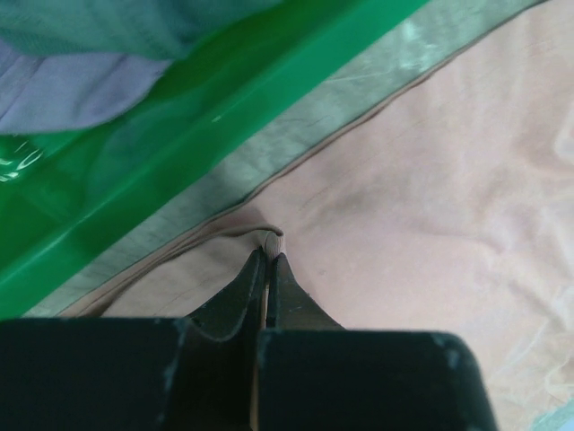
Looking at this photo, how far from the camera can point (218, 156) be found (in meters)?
0.09

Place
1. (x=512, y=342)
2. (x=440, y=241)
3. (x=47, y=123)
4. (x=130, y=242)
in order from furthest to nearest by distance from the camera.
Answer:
(x=512, y=342)
(x=440, y=241)
(x=130, y=242)
(x=47, y=123)

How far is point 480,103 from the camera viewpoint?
0.20 meters

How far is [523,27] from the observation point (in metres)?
0.19

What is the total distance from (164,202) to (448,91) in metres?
0.17

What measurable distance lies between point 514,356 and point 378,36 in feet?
1.40

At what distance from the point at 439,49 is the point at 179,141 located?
5.95 inches

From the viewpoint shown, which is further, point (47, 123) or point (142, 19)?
point (47, 123)

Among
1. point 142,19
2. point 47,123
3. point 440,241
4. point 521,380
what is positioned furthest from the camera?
point 521,380

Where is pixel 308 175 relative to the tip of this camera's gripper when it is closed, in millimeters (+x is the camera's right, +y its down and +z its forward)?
(17, -38, 23)

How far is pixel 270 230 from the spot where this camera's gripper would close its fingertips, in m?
0.03

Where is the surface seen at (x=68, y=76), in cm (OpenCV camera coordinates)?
(-6.4, -4.1, 10.2)

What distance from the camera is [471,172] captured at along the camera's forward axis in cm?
22.3

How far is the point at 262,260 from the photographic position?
13.2 centimetres

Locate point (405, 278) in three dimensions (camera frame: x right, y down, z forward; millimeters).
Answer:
(83, 42, 243)

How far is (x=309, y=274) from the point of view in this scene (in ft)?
0.67

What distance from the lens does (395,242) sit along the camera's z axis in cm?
22.3

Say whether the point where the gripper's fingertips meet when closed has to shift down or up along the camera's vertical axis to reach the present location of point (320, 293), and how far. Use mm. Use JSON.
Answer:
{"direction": "down", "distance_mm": 28}

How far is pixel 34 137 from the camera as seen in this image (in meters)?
0.12

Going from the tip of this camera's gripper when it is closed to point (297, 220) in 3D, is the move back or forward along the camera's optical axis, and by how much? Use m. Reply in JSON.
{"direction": "forward", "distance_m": 0.034}

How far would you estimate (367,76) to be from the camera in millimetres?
162

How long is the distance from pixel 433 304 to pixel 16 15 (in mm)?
286

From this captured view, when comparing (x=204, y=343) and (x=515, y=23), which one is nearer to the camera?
(x=204, y=343)

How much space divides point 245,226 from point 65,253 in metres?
0.10

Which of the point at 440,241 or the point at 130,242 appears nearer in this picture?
the point at 130,242

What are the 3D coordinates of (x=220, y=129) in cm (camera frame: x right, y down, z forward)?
(-1.5, -2.1, 8.3)

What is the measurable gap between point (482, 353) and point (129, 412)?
41.2cm
